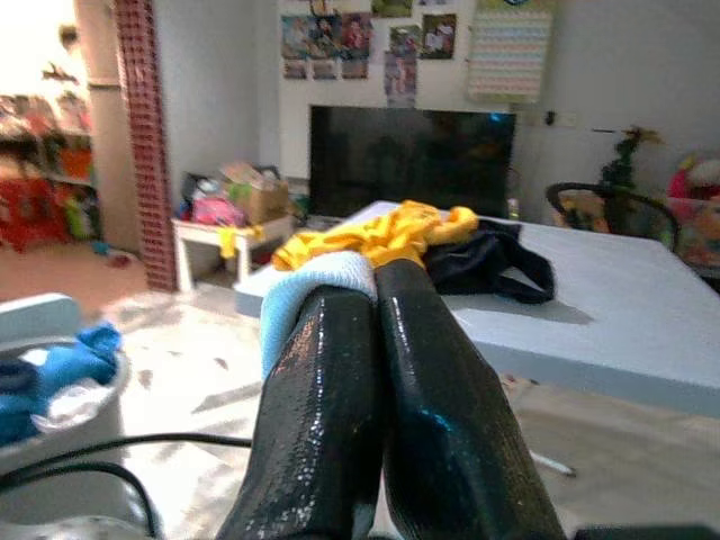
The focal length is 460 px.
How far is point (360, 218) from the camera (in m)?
1.234
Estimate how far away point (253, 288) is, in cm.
77.5
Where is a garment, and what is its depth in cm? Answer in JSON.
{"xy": [468, 267], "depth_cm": 76.2}
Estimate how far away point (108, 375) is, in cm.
82.0
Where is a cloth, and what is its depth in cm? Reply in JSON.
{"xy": [403, 233], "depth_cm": 80.1}
